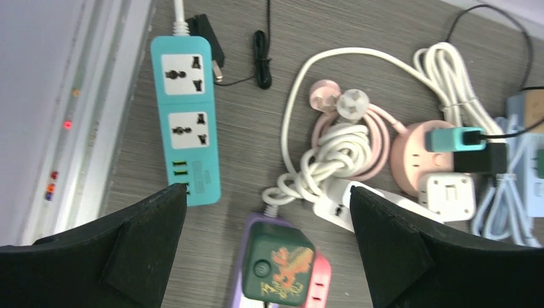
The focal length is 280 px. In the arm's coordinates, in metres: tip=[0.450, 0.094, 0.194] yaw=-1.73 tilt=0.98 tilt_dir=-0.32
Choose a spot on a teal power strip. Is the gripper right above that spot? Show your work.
Teal power strip: at (180, 52)
Spot straight below the gripper: (235, 184)
Offset right in the picture ~ -0.055 m
Offset up in the picture ~ 0.111 m
Picture right, in the arm's axes = (cos(yaw), sin(yaw)) = (cos(-1.73), sin(-1.73)) = (-0.159, -0.987)
Picture up, in the arm's axes = (-sin(yaw), cos(yaw)) = (0.987, -0.159)
Move = offset right * picture right + offset up * picture up = -0.055 * (-0.159, -0.987) + 0.111 * (0.987, -0.159) = (0.118, 0.037) m
New position = tip + move = (0.450, 0.094) + (0.118, 0.037) = (0.568, 0.131) m
Length of the move = sqrt(0.118**2 + 0.037**2) = 0.124 m
Lined up (within 0.02 m)? 0.124 >= 0.02, so no
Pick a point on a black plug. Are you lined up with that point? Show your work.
Black plug: at (201, 29)
Spot straight below the gripper: (235, 184)
Offset right in the picture ~ -0.041 m
Offset up in the picture ~ 0.156 m
Picture right, in the arm's axes = (cos(yaw), sin(yaw)) = (cos(-1.73), sin(-1.73)) = (-0.159, -0.987)
Picture up, in the arm's axes = (-sin(yaw), cos(yaw)) = (0.987, -0.159)
Move = offset right * picture right + offset up * picture up = -0.041 * (-0.159, -0.987) + 0.156 * (0.987, -0.159) = (0.160, 0.016) m
New position = tip + move = (0.450, 0.094) + (0.160, 0.016) = (0.610, 0.110) m
Length of the move = sqrt(0.160**2 + 0.016**2) = 0.161 m
Lined up (within 0.02 m)? 0.161 >= 0.02, so no
